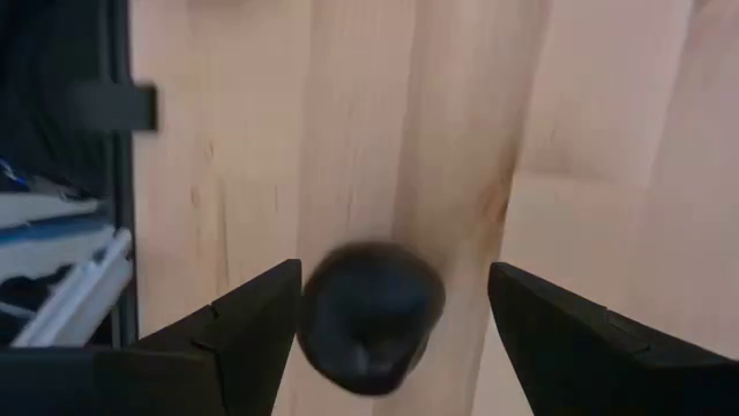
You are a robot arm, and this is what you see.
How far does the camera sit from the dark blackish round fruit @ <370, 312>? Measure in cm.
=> 13 cm
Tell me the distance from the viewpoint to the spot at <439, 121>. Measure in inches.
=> 6 in
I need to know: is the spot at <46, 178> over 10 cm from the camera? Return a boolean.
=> true
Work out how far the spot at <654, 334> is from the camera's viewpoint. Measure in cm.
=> 6 cm
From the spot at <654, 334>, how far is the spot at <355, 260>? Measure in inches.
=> 4 in
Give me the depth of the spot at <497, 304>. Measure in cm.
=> 10 cm
